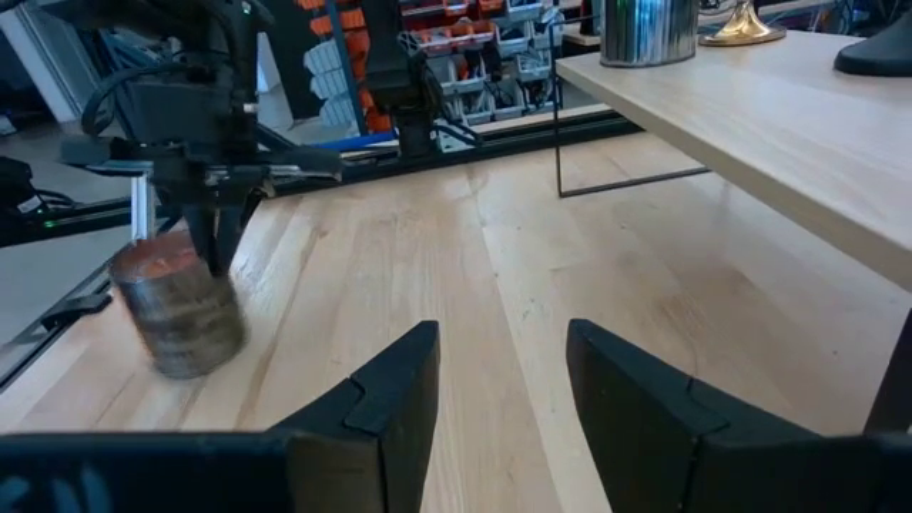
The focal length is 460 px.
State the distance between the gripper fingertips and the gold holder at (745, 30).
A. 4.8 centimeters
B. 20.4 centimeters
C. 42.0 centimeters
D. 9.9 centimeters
C. 42.0 centimeters
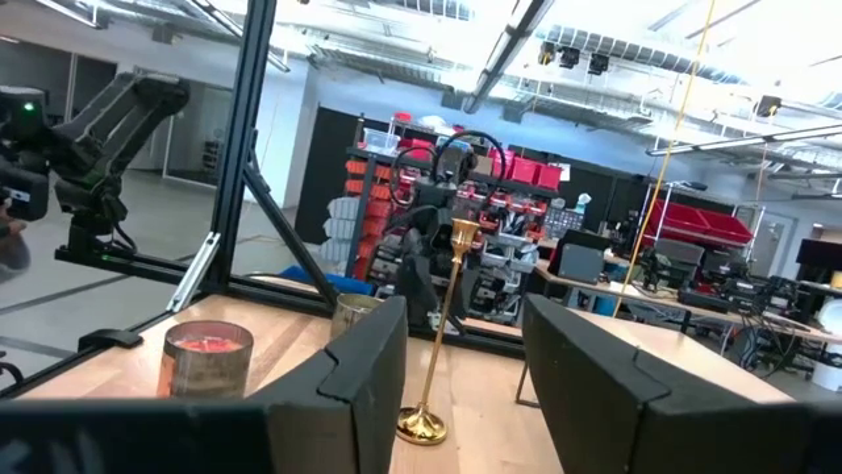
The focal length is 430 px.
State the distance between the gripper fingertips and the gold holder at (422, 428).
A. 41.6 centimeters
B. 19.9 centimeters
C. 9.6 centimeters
A. 41.6 centimeters
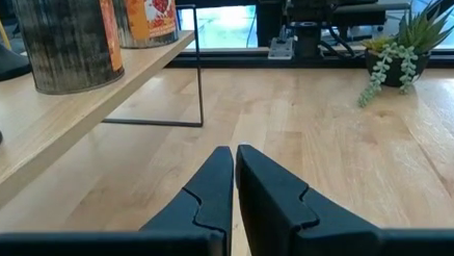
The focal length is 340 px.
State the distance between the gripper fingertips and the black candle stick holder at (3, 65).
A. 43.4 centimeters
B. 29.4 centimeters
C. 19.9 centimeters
B. 29.4 centimeters
